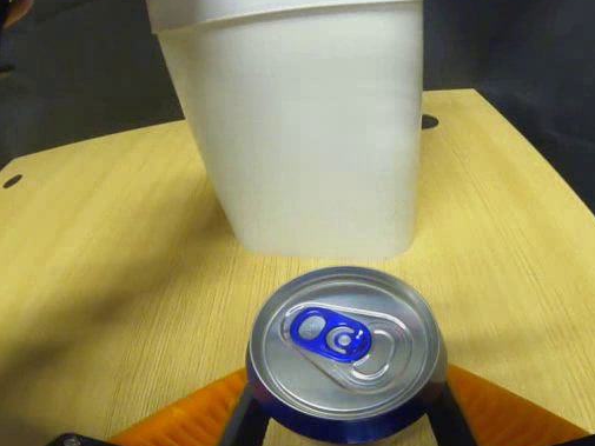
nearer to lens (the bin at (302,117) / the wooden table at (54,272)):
the bin
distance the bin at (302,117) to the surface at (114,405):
28.9 centimeters
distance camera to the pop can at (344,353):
10.3 centimeters
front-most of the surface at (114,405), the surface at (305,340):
the surface at (305,340)
